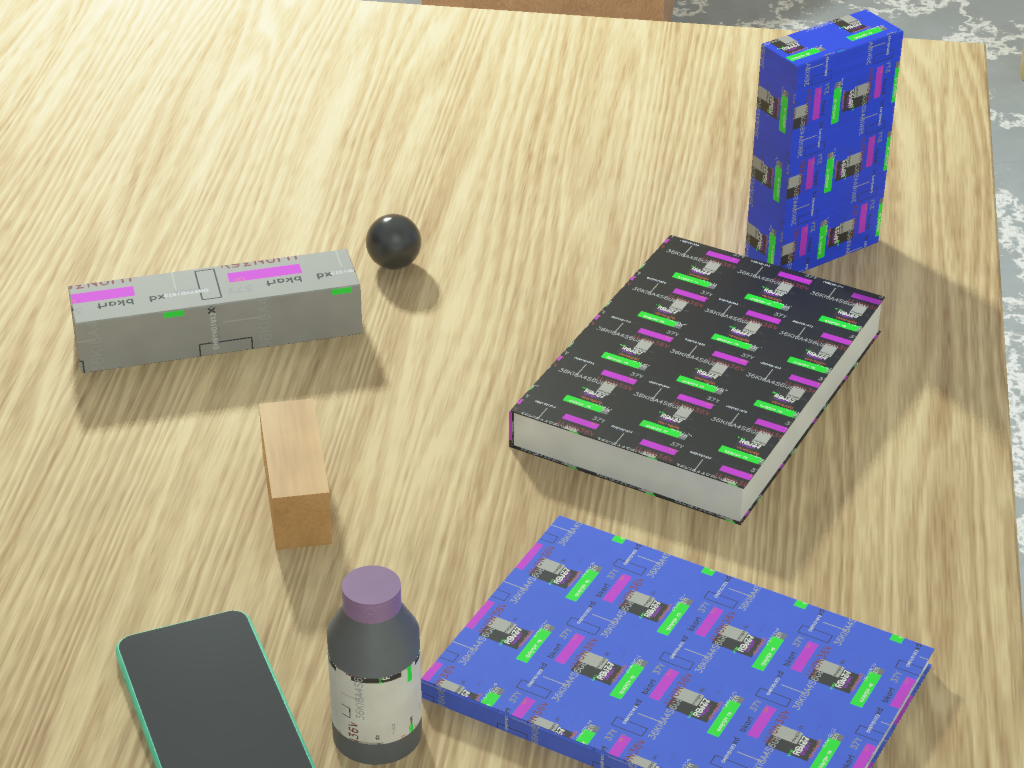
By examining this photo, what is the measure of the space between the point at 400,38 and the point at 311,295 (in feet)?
1.424

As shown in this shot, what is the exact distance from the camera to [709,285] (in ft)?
4.923

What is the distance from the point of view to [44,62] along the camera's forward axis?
5.928 feet

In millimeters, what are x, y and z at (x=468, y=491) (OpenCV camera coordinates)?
(-26, 65, 1369)

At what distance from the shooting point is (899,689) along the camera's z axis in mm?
1213

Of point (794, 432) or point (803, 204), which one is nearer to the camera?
point (794, 432)

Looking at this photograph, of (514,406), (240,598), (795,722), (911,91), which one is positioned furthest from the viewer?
(911,91)

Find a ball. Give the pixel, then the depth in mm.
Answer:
(393,241), 1540 mm

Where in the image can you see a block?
[295,474]

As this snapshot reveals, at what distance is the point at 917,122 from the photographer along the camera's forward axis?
1737 millimetres

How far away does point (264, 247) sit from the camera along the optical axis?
1.588 m

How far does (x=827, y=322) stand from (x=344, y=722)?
1.531ft

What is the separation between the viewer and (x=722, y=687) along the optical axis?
121.4 cm

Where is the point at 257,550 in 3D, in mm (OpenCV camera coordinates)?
(-149, 98, 1323)

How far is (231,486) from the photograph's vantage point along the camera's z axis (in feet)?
4.500

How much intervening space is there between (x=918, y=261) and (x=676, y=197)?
0.185 m

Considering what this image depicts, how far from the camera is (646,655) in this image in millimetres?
1234

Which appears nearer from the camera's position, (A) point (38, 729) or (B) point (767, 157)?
(A) point (38, 729)

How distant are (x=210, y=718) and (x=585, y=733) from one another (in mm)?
200
